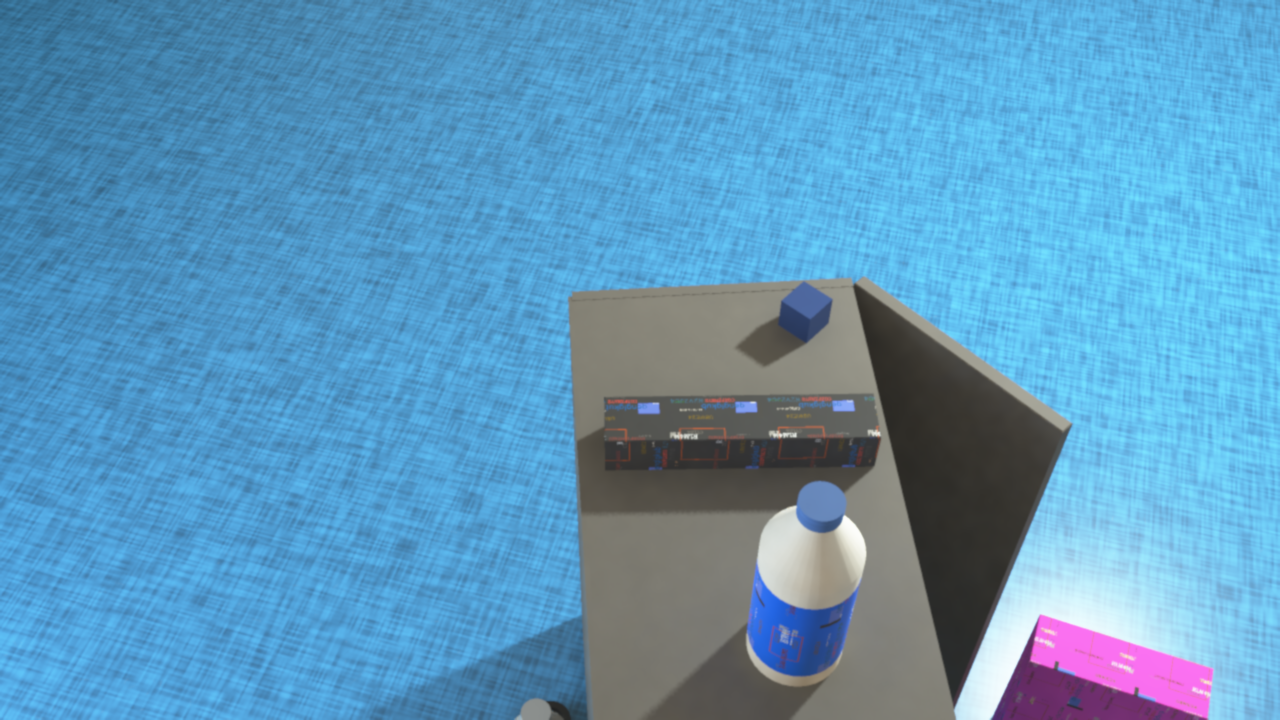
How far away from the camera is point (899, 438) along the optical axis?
1.302 m

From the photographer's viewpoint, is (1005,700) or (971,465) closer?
(971,465)

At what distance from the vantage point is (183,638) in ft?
5.315

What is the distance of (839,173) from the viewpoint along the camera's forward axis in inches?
84.38

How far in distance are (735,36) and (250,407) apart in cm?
105.3

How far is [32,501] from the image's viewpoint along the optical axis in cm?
174.0

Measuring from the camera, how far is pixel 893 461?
43.36 inches

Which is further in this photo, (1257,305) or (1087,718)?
(1257,305)

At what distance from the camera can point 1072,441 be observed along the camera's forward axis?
5.963 ft

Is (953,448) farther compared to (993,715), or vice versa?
(993,715)

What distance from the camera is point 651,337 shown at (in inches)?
46.53

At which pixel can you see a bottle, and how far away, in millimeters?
(805, 588), 878 millimeters

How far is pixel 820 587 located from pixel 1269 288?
139.4 cm

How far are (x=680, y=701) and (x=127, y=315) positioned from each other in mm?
1262

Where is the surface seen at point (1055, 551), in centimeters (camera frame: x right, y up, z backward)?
(51.2, -23.6, -170.9)

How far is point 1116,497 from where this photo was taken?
5.779ft

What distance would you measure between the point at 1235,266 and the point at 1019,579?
2.191 feet

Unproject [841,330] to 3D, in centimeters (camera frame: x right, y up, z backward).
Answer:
(17.3, 2.5, -118.9)
